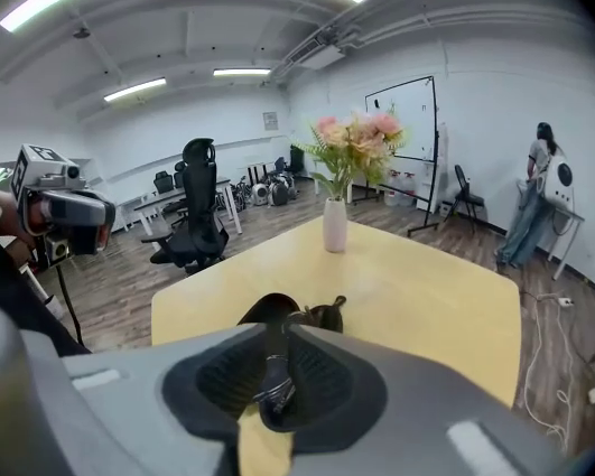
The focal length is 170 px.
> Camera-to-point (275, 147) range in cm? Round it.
488 centimetres
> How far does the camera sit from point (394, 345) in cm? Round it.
20 centimetres
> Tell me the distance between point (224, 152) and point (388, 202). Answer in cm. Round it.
421 centimetres
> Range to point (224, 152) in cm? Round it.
414 centimetres
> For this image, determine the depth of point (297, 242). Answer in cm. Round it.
49 centimetres
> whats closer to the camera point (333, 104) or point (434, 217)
point (434, 217)
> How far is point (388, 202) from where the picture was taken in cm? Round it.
287 centimetres
